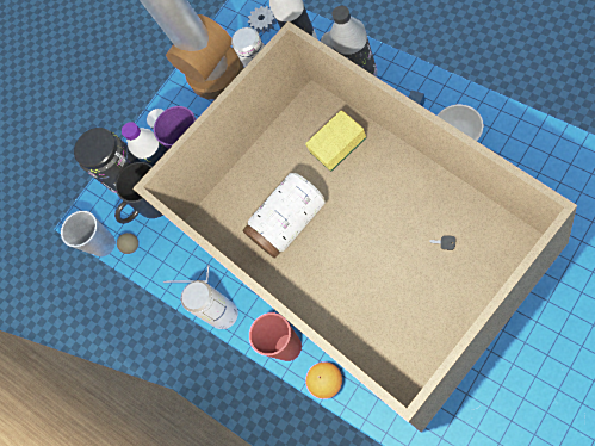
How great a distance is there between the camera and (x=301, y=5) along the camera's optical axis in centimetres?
136.3

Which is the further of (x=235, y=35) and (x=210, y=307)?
(x=235, y=35)

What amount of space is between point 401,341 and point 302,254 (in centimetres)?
24.0

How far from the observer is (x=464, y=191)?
128.3 cm

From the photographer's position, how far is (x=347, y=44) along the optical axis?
1290 mm

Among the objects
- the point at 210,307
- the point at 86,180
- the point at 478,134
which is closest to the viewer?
the point at 210,307

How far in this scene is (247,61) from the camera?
138.9cm

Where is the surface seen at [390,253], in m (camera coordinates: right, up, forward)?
(0.163, -0.053, 1.279)

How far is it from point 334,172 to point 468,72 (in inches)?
46.79

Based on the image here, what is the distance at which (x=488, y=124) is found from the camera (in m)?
1.320

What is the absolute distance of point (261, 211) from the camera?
4.218 ft

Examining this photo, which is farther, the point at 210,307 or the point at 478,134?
the point at 478,134

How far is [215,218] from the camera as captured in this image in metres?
1.394

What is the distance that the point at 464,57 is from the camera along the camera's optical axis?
2.391 meters

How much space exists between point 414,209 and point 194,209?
1.372ft

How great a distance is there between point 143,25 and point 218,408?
1455mm

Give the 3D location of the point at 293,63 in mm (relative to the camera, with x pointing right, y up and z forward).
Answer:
(-6, 298, 1373)
